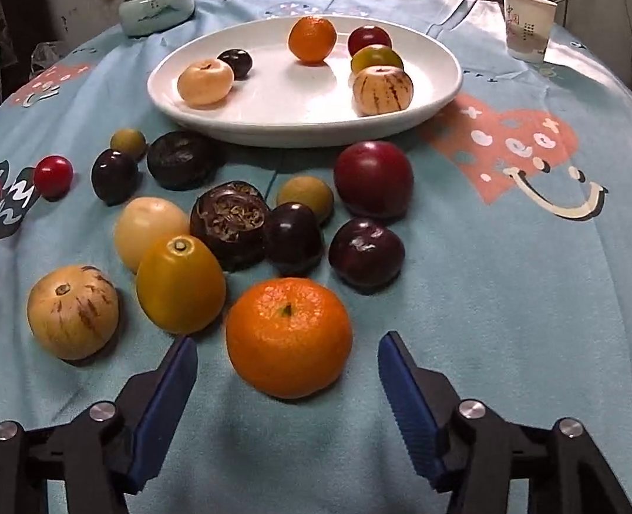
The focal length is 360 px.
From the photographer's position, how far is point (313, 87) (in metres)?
0.276

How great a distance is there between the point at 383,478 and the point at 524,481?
0.184 ft

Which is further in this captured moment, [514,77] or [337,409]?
[514,77]

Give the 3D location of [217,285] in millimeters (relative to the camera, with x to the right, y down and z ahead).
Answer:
(-39, 11, 139)

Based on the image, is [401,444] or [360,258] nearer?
[401,444]

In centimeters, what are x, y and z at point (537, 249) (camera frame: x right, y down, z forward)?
(11.8, -0.3, 16.6)

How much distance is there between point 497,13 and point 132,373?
0.670 metres

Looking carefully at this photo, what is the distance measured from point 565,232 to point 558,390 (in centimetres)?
9.6

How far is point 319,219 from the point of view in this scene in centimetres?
17.6

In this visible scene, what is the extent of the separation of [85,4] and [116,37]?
40.98 inches

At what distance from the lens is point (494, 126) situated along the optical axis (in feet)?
0.784

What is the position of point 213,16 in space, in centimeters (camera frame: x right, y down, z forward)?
(-16.0, -39.1, 47.6)

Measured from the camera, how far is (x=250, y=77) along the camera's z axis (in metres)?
0.293

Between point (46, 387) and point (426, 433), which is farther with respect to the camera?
point (46, 387)

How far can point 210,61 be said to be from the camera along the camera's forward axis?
251 millimetres

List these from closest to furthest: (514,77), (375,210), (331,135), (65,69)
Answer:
(375,210)
(331,135)
(514,77)
(65,69)

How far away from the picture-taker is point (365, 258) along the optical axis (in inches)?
5.91

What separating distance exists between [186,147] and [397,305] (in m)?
0.154

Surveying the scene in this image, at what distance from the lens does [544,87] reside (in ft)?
0.926

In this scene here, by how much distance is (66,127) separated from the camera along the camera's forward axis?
28.2 cm

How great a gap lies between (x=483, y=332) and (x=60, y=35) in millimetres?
1919

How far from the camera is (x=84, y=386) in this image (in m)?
0.129

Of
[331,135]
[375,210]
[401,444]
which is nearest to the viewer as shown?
[401,444]
